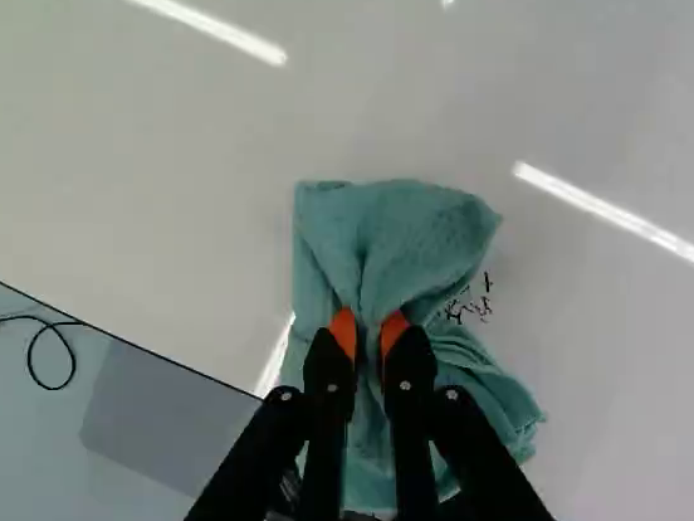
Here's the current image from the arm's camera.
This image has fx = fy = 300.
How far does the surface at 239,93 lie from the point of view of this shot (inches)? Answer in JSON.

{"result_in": 8.3}

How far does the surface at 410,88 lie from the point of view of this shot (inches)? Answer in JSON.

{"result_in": 7.9}

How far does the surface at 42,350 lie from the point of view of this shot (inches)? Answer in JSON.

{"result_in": 42.2}

